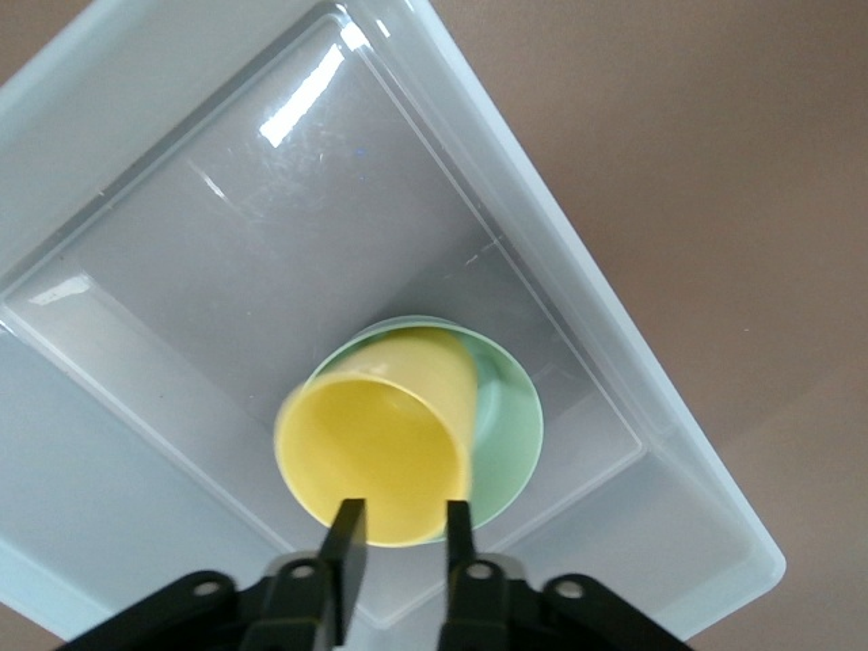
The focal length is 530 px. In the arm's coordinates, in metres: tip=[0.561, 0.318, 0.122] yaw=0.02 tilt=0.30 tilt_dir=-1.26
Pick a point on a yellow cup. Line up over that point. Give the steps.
Yellow cup: at (377, 427)
Where the gripper would land: (397, 367)
Offset right in the picture ≈ -0.011 m
Offset up in the picture ≈ -0.025 m
Picture right, in the arm's axes = (cos(yaw), sin(yaw)) = (cos(0.02), sin(0.02)) = (1.000, 0.020)
Picture up, in the arm's axes = (-sin(yaw), cos(yaw)) = (-0.020, 1.000)
Move = offset right × picture right + offset up × picture up = -0.011 × (1.000, 0.020) + (-0.025) × (-0.020, 1.000) = (-0.010, -0.025) m
Goal = tip + move = (0.561, 0.318) + (-0.010, -0.025) = (0.551, 0.293) m
Length of the move = √((-0.010)² + (-0.025)²) = 0.027 m
Lined up before moving (within 0.02 m)? 0.027 ≥ 0.02, so no
